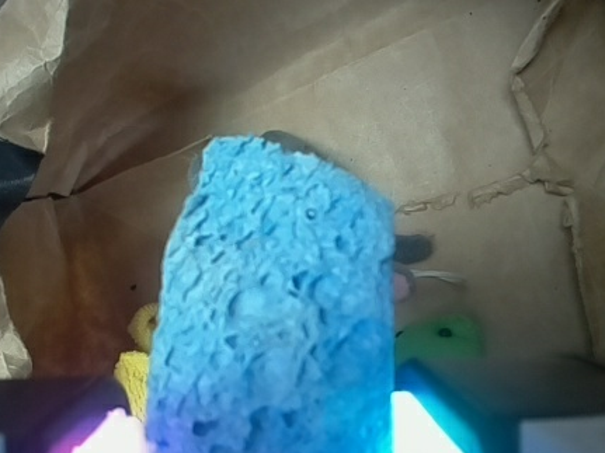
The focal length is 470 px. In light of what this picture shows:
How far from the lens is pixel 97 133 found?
0.633 ft

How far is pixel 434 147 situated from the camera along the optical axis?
18.1 centimetres

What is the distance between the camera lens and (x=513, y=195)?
0.176 m

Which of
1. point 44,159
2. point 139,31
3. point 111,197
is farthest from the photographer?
point 111,197

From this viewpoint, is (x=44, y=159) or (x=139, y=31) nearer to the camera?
(x=44, y=159)

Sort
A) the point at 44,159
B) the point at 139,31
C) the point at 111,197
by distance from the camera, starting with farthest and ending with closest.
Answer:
1. the point at 111,197
2. the point at 139,31
3. the point at 44,159

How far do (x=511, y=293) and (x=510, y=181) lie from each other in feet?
0.135

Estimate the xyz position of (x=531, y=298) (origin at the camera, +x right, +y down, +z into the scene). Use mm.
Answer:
(83, 26, 177)

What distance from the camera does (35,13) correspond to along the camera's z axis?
0.349 feet

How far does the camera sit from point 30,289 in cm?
14.6

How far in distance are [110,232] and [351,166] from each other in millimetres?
115

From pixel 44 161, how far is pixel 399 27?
0.448ft

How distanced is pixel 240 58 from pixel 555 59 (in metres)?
0.115

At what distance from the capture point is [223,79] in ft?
0.635

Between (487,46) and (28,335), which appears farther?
(487,46)

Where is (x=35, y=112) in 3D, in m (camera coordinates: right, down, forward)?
(-0.069, -0.030, 0.113)

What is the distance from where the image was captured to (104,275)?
0.701 feet

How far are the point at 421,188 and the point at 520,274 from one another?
4.7 centimetres

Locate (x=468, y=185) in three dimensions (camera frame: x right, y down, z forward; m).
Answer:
(0.061, -0.015, 0.179)

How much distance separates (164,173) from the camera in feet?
0.661

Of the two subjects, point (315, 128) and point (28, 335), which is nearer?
point (28, 335)

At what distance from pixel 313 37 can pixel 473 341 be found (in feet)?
0.418

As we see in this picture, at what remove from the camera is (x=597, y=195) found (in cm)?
17.1
